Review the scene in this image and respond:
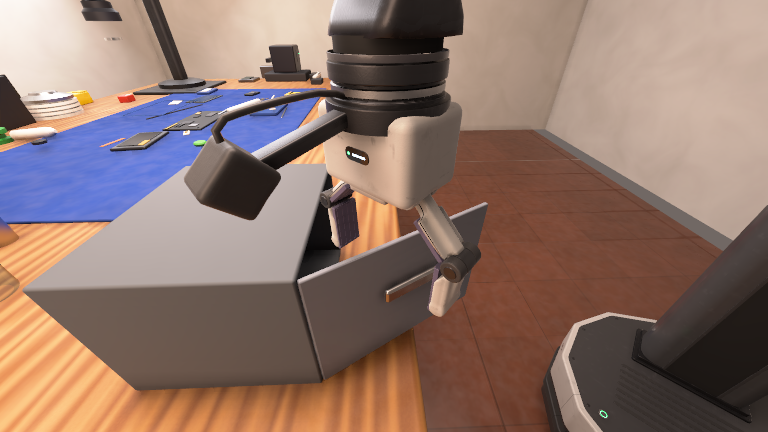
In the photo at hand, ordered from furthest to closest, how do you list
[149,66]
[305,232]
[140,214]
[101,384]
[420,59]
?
[149,66]
[101,384]
[140,214]
[305,232]
[420,59]

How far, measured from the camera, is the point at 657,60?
2.067m

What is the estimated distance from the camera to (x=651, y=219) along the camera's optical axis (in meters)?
1.835

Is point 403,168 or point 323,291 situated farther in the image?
point 323,291

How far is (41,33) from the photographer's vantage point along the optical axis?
73.04 inches

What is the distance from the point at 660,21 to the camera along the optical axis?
203.9cm

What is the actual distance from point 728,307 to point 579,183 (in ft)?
6.224

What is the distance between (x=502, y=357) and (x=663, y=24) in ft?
8.908

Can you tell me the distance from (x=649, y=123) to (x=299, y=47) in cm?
322.4

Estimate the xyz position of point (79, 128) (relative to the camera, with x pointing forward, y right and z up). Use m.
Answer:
(1.136, -1.270, 0.365)

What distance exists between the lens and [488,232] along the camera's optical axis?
5.660ft

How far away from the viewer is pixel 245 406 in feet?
1.012

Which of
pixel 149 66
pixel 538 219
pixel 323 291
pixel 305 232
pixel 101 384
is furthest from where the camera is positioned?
pixel 149 66

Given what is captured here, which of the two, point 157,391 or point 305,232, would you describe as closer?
point 305,232

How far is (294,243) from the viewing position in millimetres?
265

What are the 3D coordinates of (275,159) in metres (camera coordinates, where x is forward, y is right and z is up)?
(0.115, -0.046, 0.024)

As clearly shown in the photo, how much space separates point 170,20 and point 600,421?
13.513 feet

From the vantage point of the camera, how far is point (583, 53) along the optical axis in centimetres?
279.0

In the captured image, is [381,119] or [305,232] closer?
[381,119]

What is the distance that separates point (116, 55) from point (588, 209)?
4.070 m

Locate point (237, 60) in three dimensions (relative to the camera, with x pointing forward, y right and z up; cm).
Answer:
(289.5, -155.8, 165.3)

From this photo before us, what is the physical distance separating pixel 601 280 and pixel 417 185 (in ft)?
5.582

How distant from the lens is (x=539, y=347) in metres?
1.107
